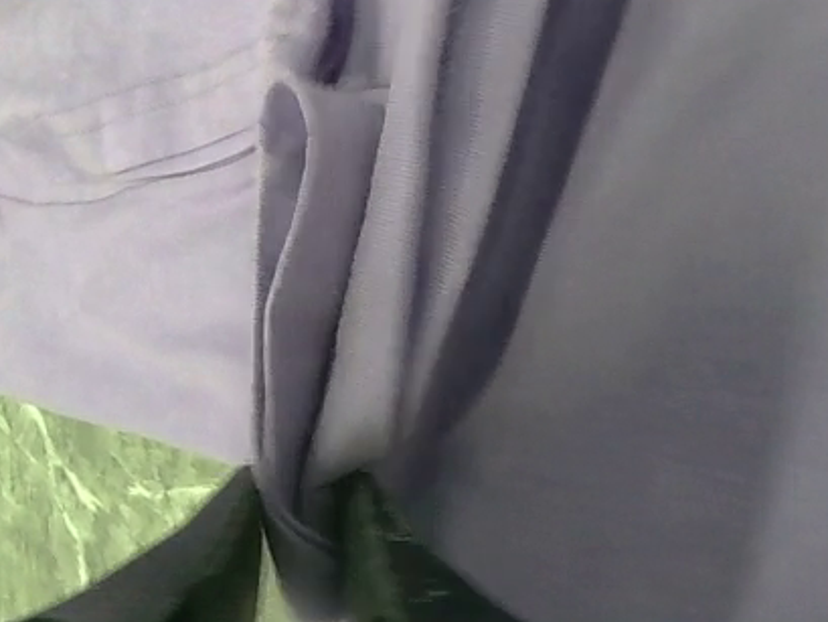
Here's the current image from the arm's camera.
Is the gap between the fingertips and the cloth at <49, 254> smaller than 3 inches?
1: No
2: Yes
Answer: 1: No
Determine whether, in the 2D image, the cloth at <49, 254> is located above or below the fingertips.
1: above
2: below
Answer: 1: above
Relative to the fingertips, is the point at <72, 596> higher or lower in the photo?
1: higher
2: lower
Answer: 2: lower
